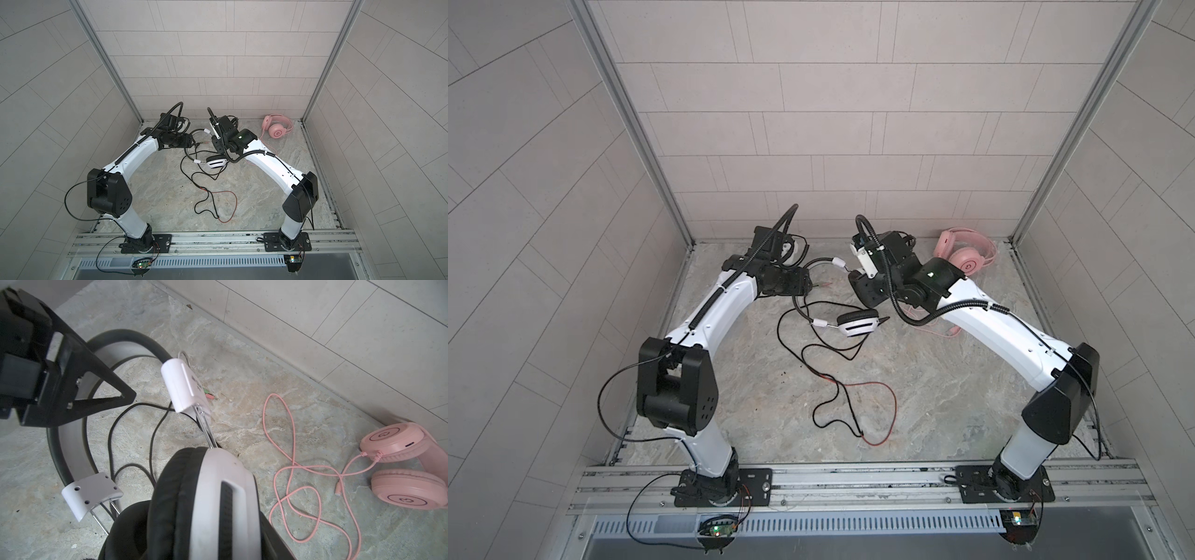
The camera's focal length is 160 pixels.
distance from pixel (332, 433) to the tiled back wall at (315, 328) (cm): 24
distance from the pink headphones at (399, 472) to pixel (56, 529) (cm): 66
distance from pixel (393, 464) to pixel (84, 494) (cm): 55
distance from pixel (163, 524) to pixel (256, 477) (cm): 32
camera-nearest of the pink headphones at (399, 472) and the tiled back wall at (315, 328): pink headphones
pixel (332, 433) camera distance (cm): 40
